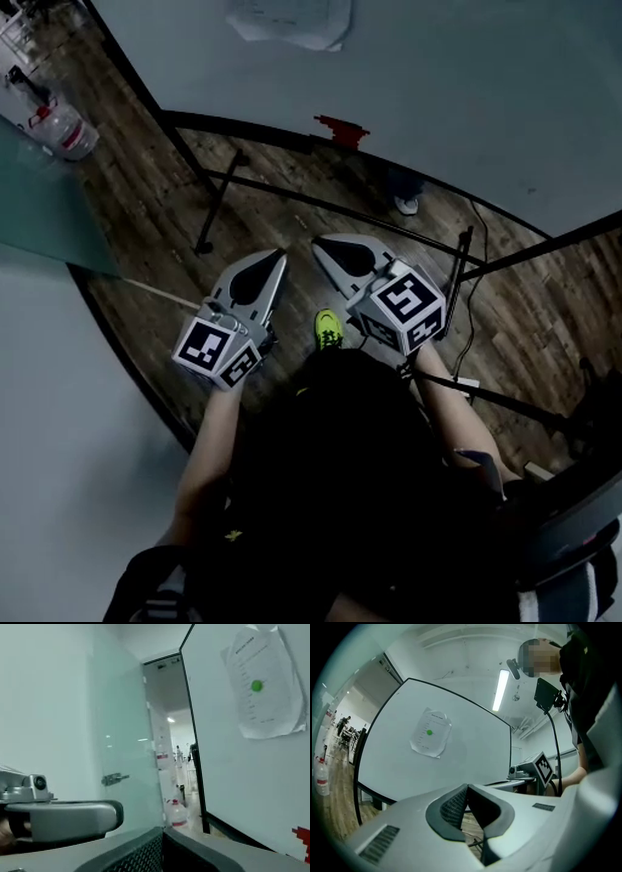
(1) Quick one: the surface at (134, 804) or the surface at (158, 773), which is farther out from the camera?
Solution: surface at (158, 773)
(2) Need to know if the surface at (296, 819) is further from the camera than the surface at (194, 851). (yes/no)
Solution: yes
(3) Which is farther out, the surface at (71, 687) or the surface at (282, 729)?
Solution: surface at (71, 687)
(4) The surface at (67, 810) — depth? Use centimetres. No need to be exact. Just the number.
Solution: 10
